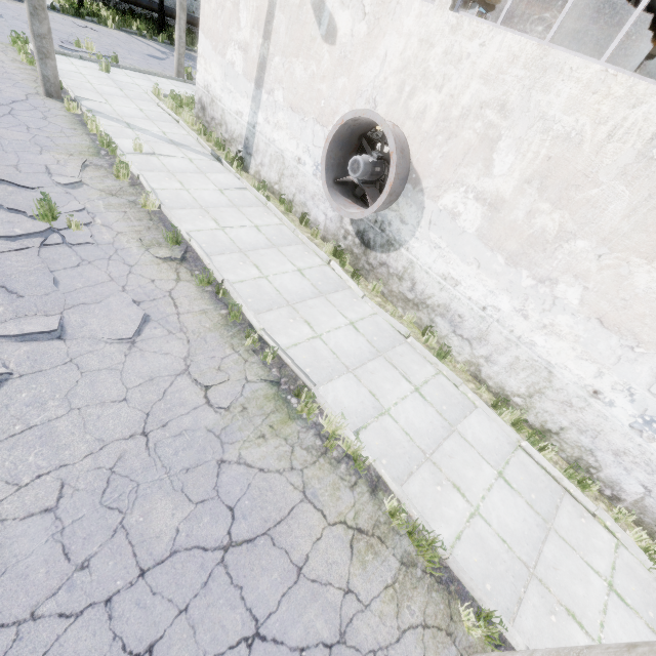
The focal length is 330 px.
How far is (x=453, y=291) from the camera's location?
7.26 meters

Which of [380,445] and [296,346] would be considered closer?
[380,445]

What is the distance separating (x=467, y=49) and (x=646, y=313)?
5396mm

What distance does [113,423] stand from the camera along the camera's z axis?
423 cm

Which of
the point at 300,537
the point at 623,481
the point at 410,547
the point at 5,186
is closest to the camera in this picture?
the point at 300,537

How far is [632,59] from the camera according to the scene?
650 inches

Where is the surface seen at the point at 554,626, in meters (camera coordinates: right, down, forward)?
(2.96, 3.91, 4.29)

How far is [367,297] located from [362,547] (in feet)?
17.7

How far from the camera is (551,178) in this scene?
5508 millimetres

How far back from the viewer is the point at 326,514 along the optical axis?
14.2 feet

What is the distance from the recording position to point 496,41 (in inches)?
218

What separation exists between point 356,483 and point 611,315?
16.4 feet

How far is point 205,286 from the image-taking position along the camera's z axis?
662 centimetres

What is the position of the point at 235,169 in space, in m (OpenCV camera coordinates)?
(-3.16, -5.40, 11.18)

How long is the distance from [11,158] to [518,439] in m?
12.5

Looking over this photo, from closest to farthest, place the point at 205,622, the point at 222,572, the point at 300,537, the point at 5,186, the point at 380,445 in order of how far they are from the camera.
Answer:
the point at 205,622
the point at 222,572
the point at 300,537
the point at 380,445
the point at 5,186

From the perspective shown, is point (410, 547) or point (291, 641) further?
point (410, 547)

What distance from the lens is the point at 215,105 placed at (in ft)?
38.2

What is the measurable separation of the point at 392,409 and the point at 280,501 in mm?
2611

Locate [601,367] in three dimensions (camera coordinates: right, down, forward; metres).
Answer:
(4.77, 0.69, 5.72)

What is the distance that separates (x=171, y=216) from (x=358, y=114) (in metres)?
4.79

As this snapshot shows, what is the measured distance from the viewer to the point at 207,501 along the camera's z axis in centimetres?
397

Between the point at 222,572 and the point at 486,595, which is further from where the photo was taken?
the point at 486,595
